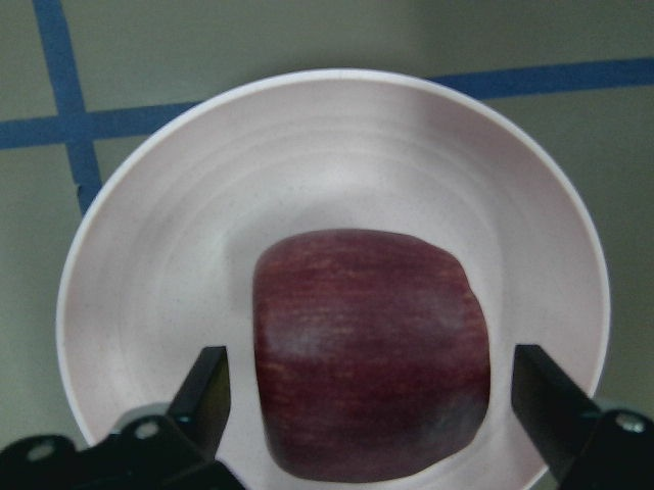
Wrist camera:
How far must the end effector move forward until its tips are level with the plate near (291,153)? Answer in a sentence.
Measured along the approach axis, the fingertips are short of the plate near (291,153) by 2.4 cm.
Compute the depth of the apple near (373,362) in camera coordinates. Answer in a sentence.
The camera is separated from the apple near (373,362) by 11.6 cm.
Could you tell me the side and height adjustment to line the gripper up with the plate near (291,153)? Answer in a sentence.
To center the plate near (291,153) on the tool axis, the gripper moves 2.7 cm left and 6.7 cm up.
